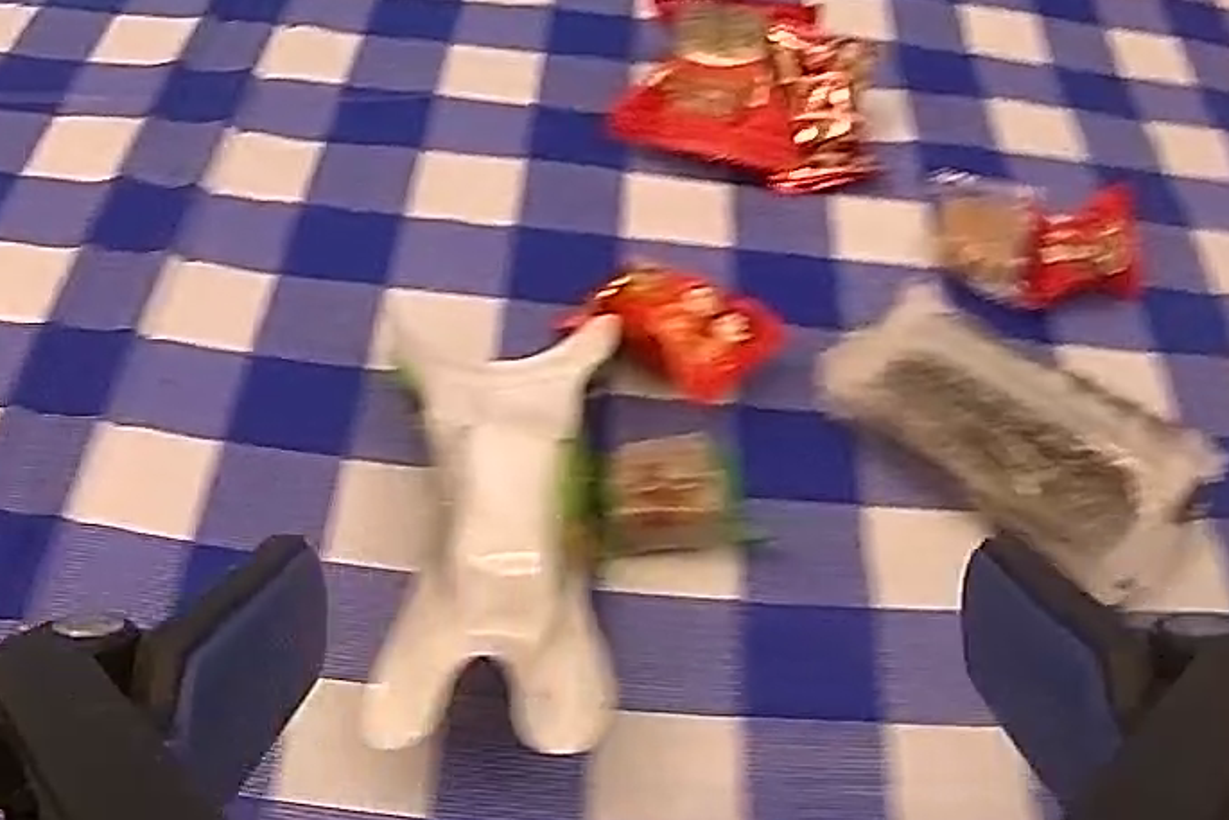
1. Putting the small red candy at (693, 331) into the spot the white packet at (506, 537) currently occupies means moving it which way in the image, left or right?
Left.
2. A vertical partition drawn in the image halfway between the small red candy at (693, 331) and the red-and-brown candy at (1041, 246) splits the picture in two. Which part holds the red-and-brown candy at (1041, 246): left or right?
Right.
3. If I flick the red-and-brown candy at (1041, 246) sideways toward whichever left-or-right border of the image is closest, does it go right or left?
Right.
